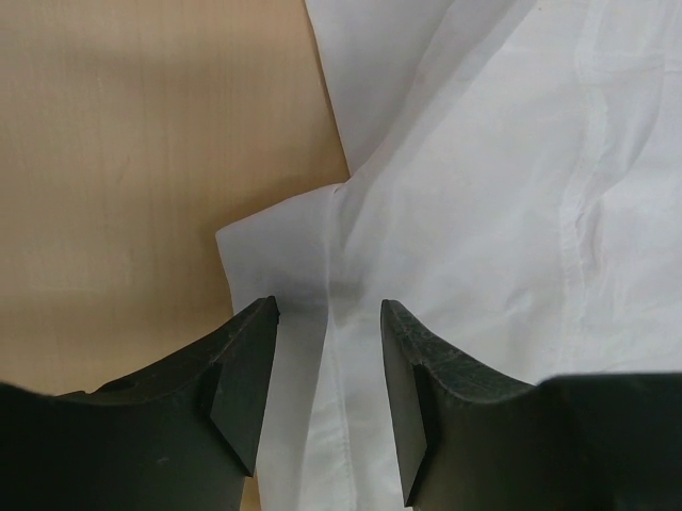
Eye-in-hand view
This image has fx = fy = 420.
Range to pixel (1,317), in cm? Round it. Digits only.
13

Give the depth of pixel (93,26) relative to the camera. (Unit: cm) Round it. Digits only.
12

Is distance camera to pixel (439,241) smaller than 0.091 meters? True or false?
False

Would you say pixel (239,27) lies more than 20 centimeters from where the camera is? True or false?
False

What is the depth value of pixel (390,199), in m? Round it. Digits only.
0.15

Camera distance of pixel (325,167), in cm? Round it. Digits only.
15

